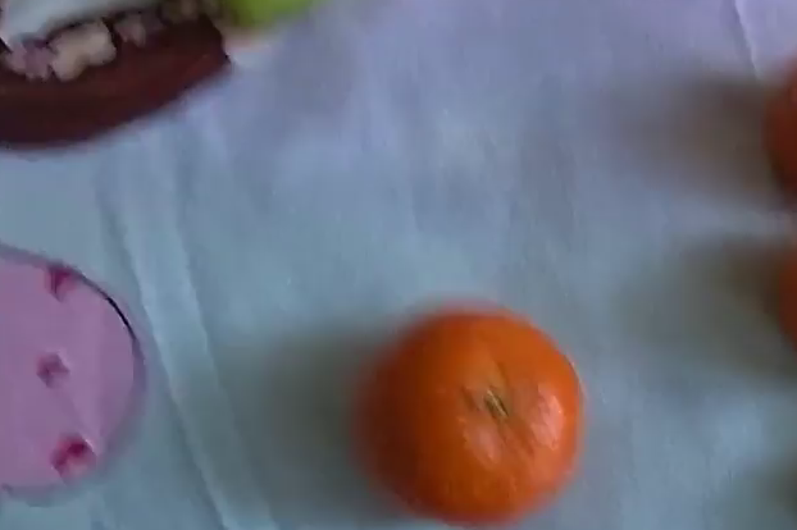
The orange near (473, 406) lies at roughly 5 inches from the camera.
